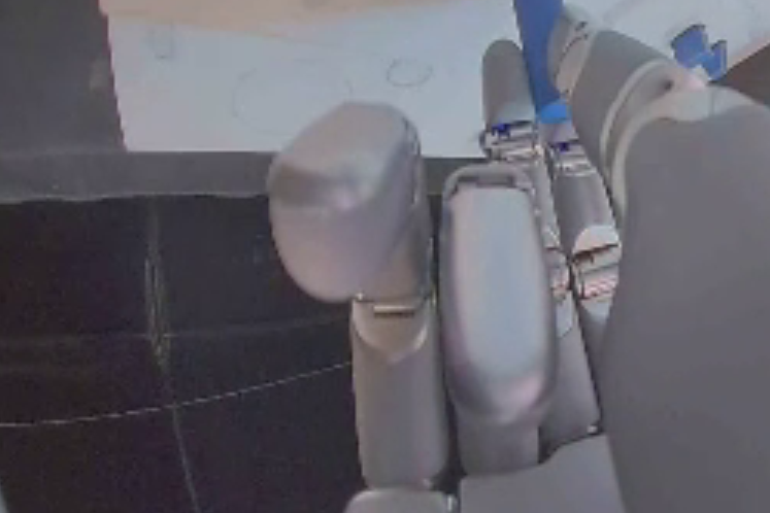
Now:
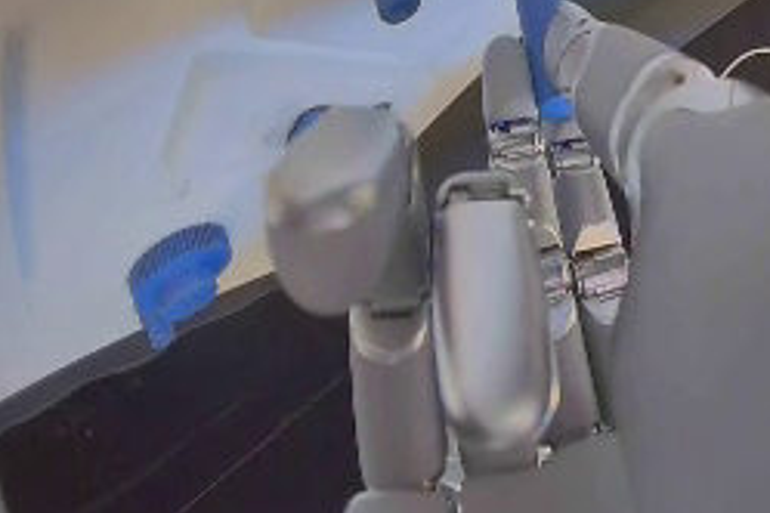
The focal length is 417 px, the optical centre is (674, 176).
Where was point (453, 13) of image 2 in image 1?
out of view
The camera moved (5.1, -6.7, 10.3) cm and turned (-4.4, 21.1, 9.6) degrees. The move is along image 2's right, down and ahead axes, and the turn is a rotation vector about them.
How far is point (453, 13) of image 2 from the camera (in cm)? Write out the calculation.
Match in image 1: out of view, so can't triangulate
Depth by eye ≈ 16.0 cm
